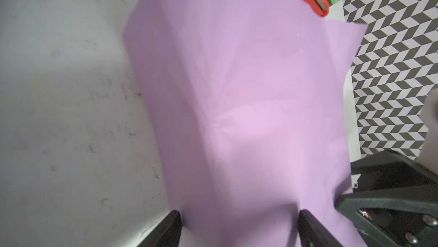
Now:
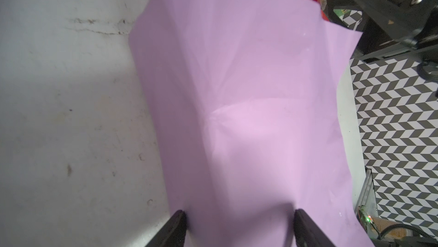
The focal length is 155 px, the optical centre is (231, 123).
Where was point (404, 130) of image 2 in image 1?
[403, 124]
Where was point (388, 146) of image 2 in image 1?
[386, 140]
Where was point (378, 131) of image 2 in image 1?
[376, 125]
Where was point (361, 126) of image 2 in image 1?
[359, 120]
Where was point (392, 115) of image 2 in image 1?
[392, 108]
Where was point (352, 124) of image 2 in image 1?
[350, 118]
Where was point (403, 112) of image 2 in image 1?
[403, 105]
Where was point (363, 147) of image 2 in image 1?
[361, 142]
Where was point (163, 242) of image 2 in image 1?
on the gripper
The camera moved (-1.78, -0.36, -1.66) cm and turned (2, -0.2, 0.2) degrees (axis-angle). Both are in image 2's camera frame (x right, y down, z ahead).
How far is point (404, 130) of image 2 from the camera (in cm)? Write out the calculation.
Match in image 1: (403, 124)
Lens distortion: small
With the camera's turn undone = (403, 124) rotated by (-2, 0.2, -0.2) degrees = (404, 129)
Shift in y = 129 − 130 = -1 px, too small to triangulate
Depth ≈ 53.2 cm
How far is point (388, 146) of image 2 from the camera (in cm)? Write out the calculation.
Match in image 1: (386, 140)
Lens distortion: small
With the camera's turn undone = (386, 140) rotated by (-2, 0.2, -0.2) degrees = (388, 145)
Shift in y = 145 − 146 = -1 px, too small to triangulate
Depth ≈ 57.9 cm
